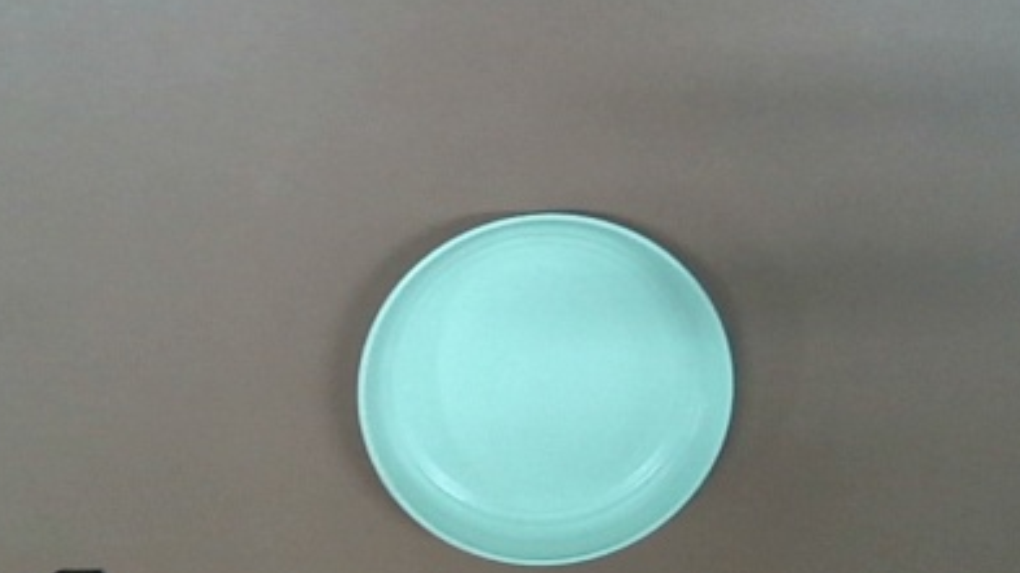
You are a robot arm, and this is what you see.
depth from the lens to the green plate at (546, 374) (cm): 55.6
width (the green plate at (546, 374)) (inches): 7.9
